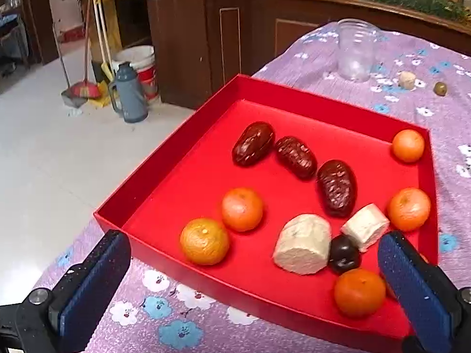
Judging by the image, how wide do you think the small round orange fruit at (204, 241) is (cm)? Number only. -> 3.3
depth of the small round orange fruit at (204, 241)
Give it in cm. Number only. -> 17.8
How far away does the dark round fruit at (344, 256) sit from the point where this was shot (cm)? Number only. -> 18.0
How far apart are the red tray at (183, 181) and the dark round fruit at (344, 256) in real space, point to point (cm)? Number only. -> 14.9
